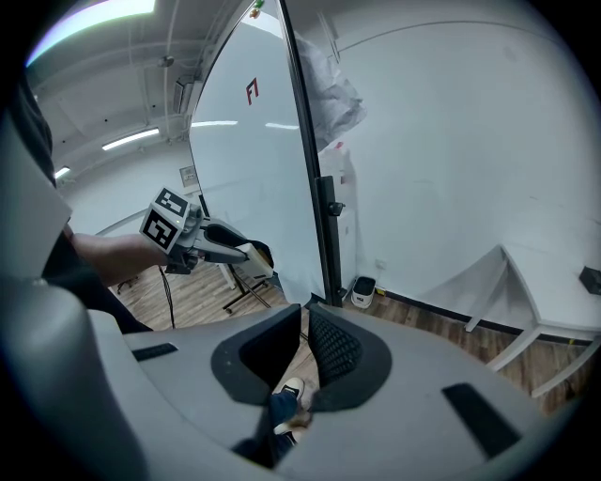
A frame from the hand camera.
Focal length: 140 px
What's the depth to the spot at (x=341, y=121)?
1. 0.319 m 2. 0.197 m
2. 0.197 m
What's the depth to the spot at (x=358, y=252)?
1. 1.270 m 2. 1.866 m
1. 1.270 m
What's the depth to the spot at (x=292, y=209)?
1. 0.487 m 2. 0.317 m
2. 0.317 m
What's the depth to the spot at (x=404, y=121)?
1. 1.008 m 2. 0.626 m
2. 0.626 m
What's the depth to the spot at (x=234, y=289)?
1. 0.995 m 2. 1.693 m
2. 1.693 m
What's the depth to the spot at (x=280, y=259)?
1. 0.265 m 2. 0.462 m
2. 0.462 m
